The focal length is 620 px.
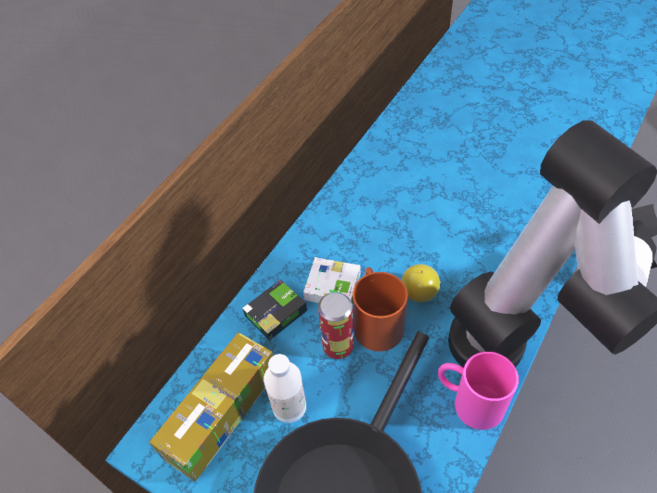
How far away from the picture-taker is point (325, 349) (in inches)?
41.07

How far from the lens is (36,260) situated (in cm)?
210.1

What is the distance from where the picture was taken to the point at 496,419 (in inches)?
37.15

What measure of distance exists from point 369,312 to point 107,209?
1.443 meters

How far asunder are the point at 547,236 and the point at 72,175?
197.3 cm

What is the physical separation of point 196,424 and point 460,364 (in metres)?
0.435

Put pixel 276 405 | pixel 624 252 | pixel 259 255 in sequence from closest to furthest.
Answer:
pixel 624 252 → pixel 276 405 → pixel 259 255

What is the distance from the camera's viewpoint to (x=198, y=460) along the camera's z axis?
914mm

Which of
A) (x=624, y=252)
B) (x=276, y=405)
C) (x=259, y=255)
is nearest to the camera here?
(x=624, y=252)

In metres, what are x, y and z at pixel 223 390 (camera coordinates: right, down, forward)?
(-0.162, 0.221, 0.950)

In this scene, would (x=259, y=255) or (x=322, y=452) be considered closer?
(x=322, y=452)

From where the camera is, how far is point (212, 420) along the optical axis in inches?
36.29

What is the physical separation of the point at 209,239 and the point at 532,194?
67.0 cm

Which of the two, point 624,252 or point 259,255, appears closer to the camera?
point 624,252

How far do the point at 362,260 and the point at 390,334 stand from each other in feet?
0.659

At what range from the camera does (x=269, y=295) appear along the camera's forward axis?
3.631 feet

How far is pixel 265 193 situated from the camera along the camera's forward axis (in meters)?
1.467

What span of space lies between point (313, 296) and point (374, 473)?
12.75 inches

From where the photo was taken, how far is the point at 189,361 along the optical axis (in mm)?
1064

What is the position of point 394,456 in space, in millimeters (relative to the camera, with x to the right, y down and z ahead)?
(98, 311, 921)

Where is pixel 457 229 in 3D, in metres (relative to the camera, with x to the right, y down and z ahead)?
(0.248, -0.032, 1.211)

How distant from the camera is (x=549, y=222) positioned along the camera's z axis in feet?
2.763
